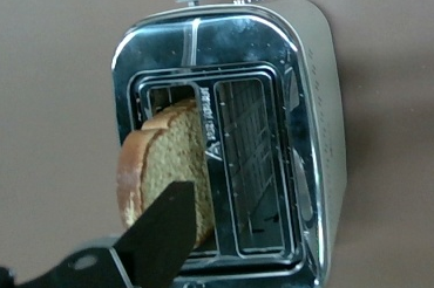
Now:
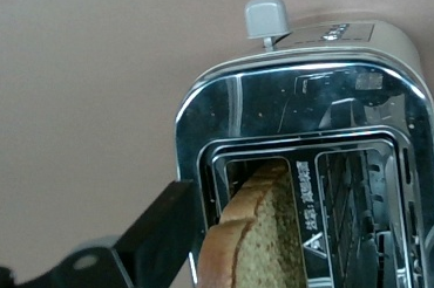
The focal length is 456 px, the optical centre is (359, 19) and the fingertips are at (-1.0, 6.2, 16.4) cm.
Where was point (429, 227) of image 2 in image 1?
[300, 140]
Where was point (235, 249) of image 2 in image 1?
[147, 144]
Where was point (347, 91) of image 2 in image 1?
[236, 35]
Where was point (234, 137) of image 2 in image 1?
[154, 69]
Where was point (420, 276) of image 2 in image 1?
[293, 178]
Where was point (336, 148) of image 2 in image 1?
[229, 78]
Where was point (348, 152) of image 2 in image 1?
[240, 82]
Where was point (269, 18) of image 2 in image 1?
out of view
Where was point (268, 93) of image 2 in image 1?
[179, 36]
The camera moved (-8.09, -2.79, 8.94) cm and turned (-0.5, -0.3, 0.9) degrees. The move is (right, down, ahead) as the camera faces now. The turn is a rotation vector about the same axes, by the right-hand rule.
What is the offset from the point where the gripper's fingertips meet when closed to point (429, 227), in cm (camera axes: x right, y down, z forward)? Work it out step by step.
In image 1: (300, 140)
Lens distortion: small
Corrected for the turn = (300, 140) rotated by (0.5, 0.3, -0.9) degrees = (304, 137)
Disparity in x = 304 - 429 = -125 px
Pixels from centre = 304 - 359 = -55 px
Depth = (focal length * move right - pixels from centre * move ahead) / disparity = (456 * (-8.09) - (-55) * 8.94) / (-125) = (-3689.04 - (-491.7)) / (-125) = -3197.34 / (-125) = 25.6 cm
Right of the camera = (x - centre x) * depth / focal length = (429 - 359) * 25.6 / 456 = 3.9 cm
Down from the camera = (y - centre y) * depth / focal length = (227 - 19) * 25.6 / 456 = 11.7 cm
Offset = (right, down, depth) - fingertips = (3.9, 11.7, 25.6) - (-1.0, 6.2, 16.4) = (4.9, 5.5, 9.2) cm
Between the fingers? no
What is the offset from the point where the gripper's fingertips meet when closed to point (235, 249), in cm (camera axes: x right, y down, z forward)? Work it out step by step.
In image 1: (147, 144)
Lens distortion: small
Corrected for the turn = (147, 144) rotated by (0.5, 0.3, -0.9) degrees = (152, 143)
Disparity in y = 143 - 249 = -106 px
Pixels from centre = 143 - 19 = 124 px
Depth = (focal length * move down - pixels from centre * move ahead) / disparity = (456 * (-2.79) - 124 * 8.94) / (-106) = (-1272.24 - 1108.56) / (-106) = -2380.8 / (-106) = 22.5 cm
Right of the camera: about -6.2 cm
Down from the camera: about 11.5 cm
Offset = (right, down, depth) - fingertips = (-6.2, 11.5, 22.5) - (-1.0, 6.2, 16.4) = (-5.2, 5.3, 6.1) cm
Between the fingers? no
